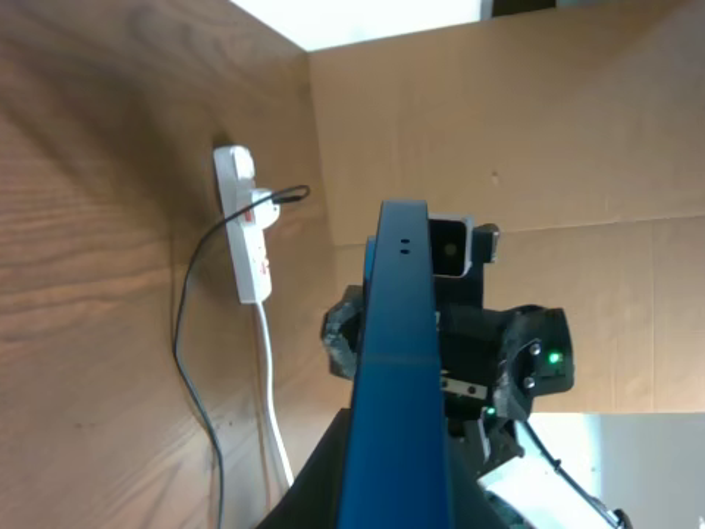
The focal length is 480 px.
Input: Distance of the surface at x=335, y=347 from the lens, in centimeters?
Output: It's 29.3 centimeters away.
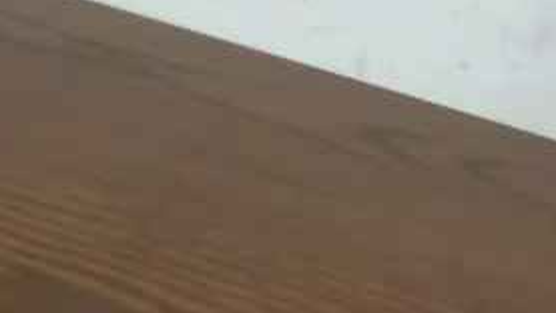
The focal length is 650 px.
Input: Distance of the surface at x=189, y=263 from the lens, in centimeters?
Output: It's 35.7 centimeters away.
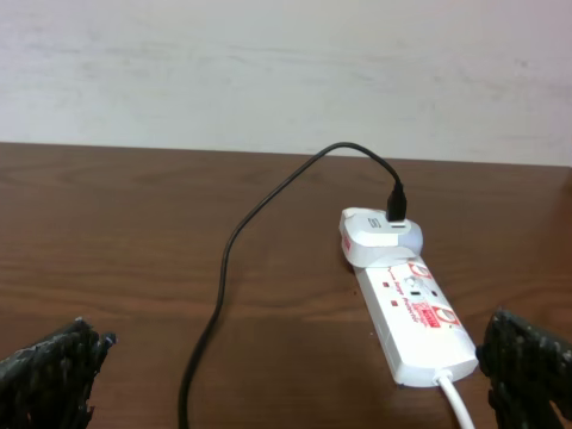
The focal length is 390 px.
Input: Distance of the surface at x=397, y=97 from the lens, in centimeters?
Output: It's 59.7 centimeters away.
